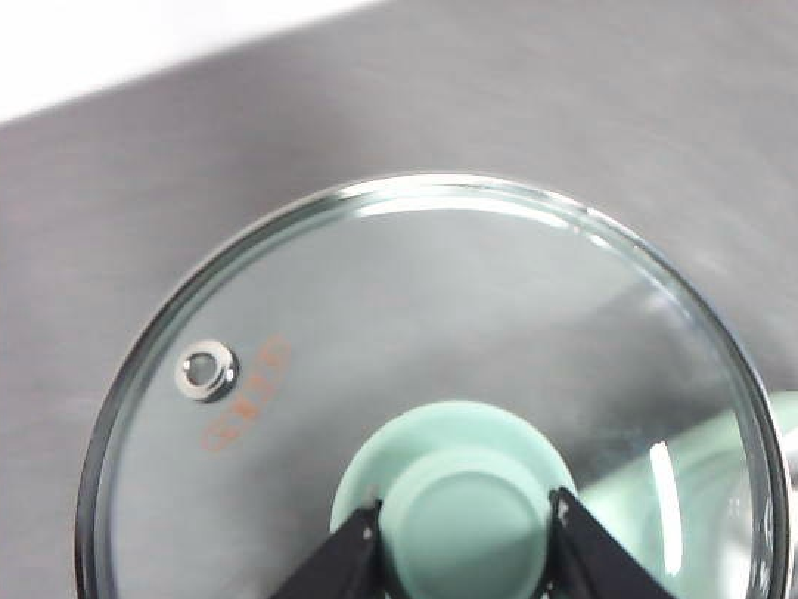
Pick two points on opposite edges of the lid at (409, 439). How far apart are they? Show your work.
Actual span ≈ 14.8 cm
Opposite edges: (92, 439), (775, 439)
Apparent span = 775 - 92 = 683 px
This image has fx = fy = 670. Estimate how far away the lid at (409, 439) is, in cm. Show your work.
Distance = focal length · actual span / apparent span = 670 · 14.8 / 683 = 14.5 cm
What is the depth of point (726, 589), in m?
0.149
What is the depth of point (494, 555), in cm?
10.4
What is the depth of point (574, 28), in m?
0.509
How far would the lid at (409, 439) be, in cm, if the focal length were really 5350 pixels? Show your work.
Distance = focal length · actual span / apparent span = 5350 · 14.8 / 683 = 115.9 cm
